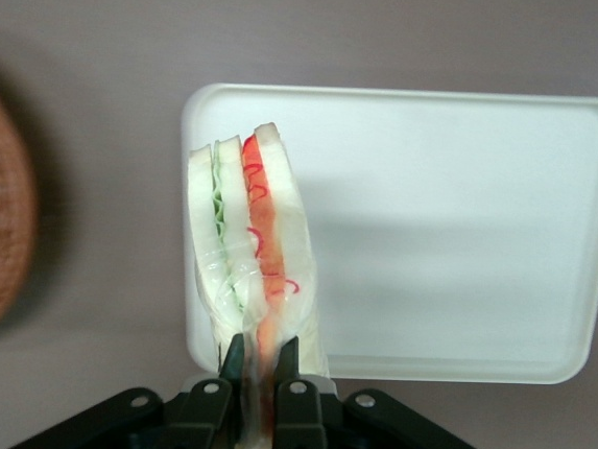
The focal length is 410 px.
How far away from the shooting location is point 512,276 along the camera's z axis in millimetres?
373

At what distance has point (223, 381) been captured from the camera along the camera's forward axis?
12.0cm

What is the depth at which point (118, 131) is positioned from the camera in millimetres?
351

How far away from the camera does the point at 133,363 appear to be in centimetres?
39.4

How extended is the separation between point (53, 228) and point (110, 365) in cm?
14.4

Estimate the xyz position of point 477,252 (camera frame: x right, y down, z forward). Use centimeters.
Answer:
(16.3, 2.5, 36.9)

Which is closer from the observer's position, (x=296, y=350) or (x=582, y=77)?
(x=296, y=350)

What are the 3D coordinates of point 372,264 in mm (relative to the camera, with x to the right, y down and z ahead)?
(67, 37, 372)

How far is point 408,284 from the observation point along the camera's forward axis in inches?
14.78

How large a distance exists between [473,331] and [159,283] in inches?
11.85

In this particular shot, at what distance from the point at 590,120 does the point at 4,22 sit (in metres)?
0.500

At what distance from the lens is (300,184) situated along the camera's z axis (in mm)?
358

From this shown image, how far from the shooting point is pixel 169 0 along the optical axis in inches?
13.05

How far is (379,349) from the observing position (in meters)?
0.388

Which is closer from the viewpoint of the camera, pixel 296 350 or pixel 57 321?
pixel 296 350

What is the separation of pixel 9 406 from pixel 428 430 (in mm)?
464

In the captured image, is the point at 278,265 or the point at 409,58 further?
the point at 409,58

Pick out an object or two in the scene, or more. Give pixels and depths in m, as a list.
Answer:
- tray (462, 231): 0.365 m
